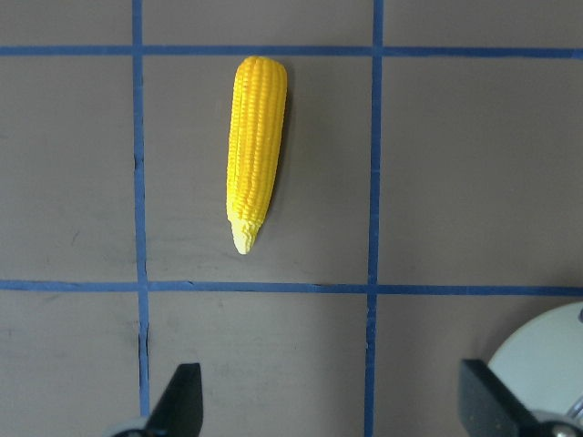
In the wrist camera image, the vertical offset of the corn at pixel (260, 88) from the gripper's pointing line is 15.3 centimetres up.
The left/right displacement of the corn at pixel (260, 88) relative to the tool tip is 4.3 centimetres to the left.
Looking through the camera, the corn at pixel (260, 88) is about 38.5 centimetres away.
